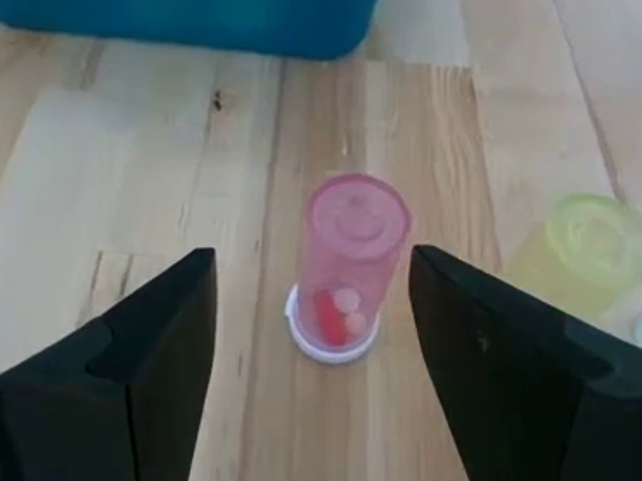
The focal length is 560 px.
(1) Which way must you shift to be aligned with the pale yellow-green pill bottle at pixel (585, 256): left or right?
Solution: Should be right.
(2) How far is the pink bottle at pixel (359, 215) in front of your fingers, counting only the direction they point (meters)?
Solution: 0.016 meters forward.
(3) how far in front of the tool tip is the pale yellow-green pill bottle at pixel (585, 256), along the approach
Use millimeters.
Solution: Approx. 12 millimeters.
